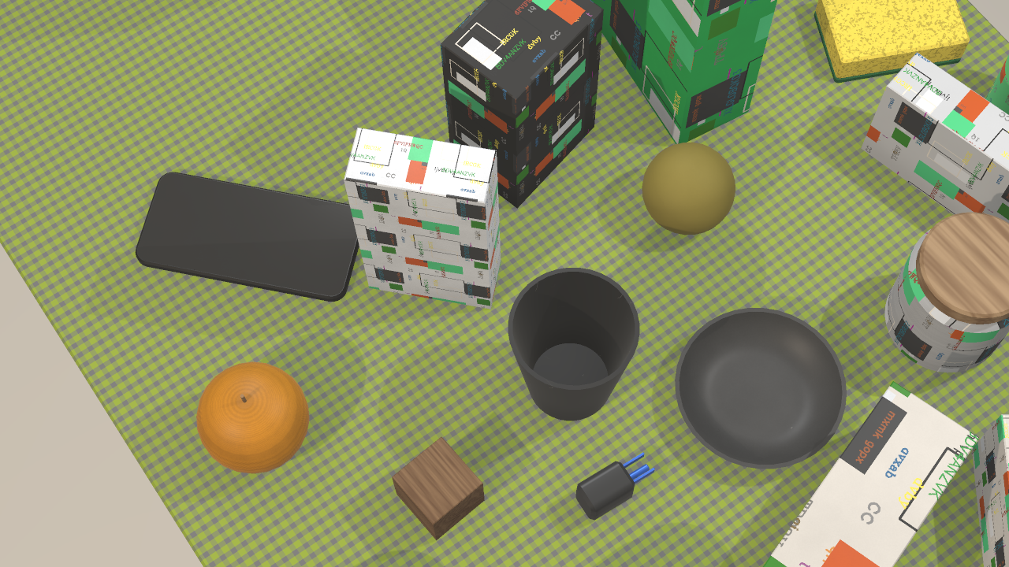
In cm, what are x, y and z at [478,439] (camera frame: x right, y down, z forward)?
(-1.8, 10.8, 109.5)

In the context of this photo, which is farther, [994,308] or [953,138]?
[953,138]

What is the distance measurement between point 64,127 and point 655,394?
0.491m

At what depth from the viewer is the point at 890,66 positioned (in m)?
1.194

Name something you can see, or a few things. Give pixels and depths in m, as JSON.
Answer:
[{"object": "cup", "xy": [572, 339], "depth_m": 1.114}]

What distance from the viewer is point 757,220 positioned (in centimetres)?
115.9

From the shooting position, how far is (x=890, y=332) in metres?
1.113

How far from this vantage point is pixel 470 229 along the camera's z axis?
3.328 ft

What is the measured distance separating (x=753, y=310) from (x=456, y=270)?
21.2 cm

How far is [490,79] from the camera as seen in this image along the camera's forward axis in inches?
40.28

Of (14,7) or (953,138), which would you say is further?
(14,7)

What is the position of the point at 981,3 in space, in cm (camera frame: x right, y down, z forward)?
(61.5, -36.2, 203.4)

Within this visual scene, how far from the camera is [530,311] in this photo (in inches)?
41.44

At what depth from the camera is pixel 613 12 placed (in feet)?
3.857

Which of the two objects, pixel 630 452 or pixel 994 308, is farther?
pixel 630 452

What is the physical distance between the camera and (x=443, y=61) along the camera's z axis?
105.3 centimetres

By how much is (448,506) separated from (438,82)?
1.146 feet

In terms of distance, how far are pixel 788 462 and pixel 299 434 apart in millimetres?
329
